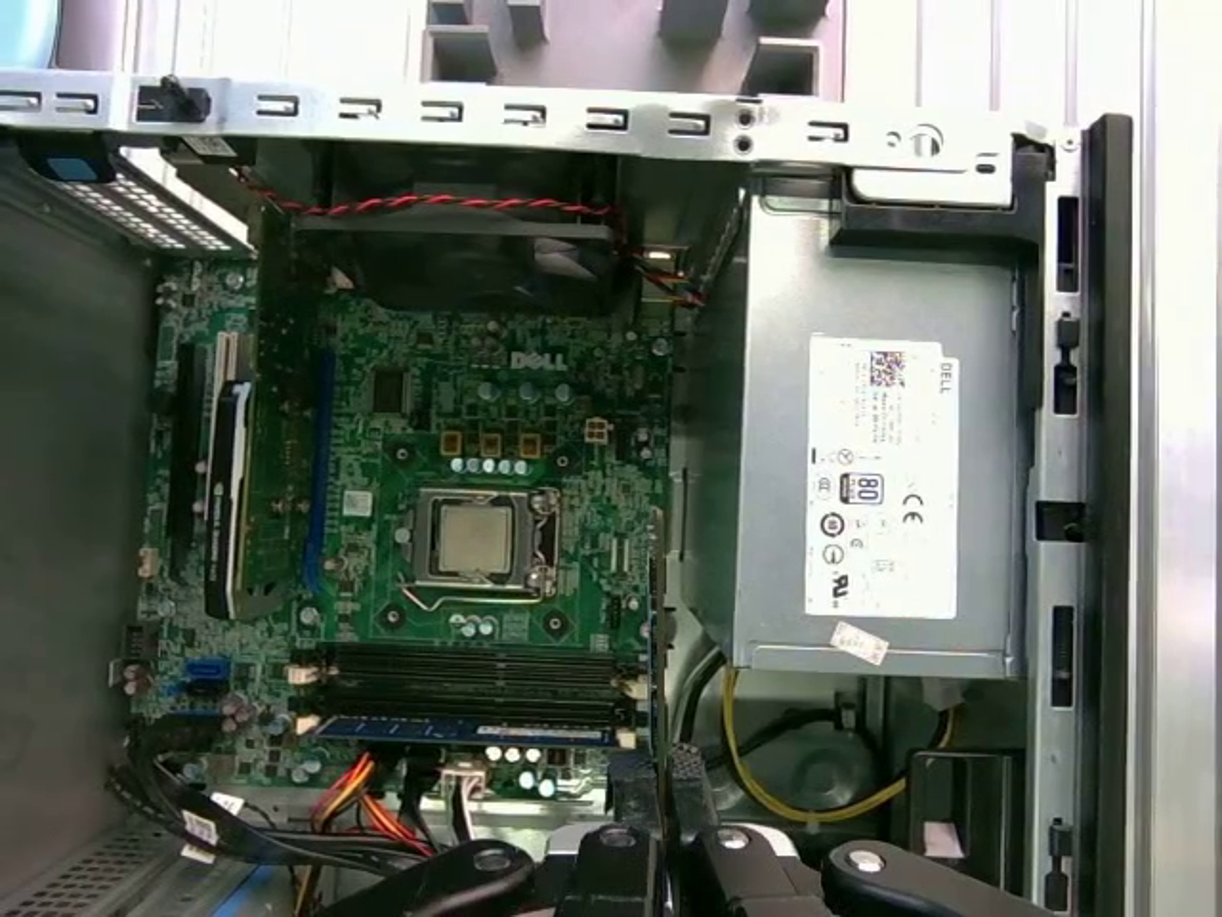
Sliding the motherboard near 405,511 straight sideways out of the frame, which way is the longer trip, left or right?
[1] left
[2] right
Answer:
2
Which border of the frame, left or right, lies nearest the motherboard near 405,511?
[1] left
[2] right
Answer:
1
